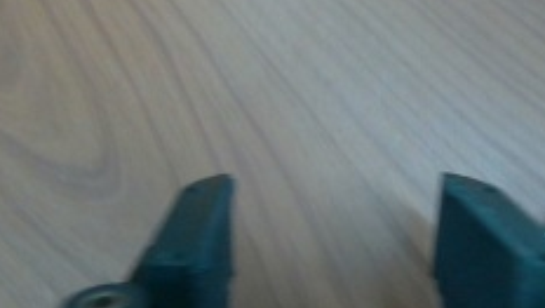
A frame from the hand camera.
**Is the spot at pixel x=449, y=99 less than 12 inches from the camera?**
yes

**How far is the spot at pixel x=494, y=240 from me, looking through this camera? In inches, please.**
It's roughly 2.9 inches from the lens.

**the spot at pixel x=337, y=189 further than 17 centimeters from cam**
no

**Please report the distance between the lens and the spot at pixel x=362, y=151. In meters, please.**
Close to 0.133 meters.

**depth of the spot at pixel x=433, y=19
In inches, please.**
The spot at pixel x=433, y=19 sits about 5.4 inches away.

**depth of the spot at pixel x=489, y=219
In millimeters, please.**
It's about 79 millimeters away.

